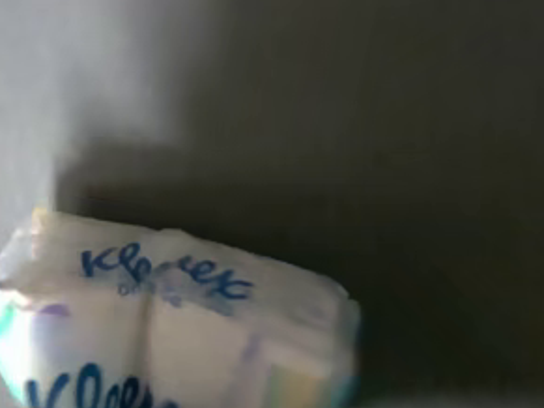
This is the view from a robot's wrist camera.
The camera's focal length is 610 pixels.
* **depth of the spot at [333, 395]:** 67 millimetres
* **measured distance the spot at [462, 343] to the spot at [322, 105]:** 39 millimetres
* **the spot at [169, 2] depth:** 86 millimetres
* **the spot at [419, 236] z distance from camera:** 88 millimetres
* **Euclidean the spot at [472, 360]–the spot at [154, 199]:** 52 millimetres
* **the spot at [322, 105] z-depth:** 86 millimetres
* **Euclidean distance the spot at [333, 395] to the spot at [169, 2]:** 57 millimetres
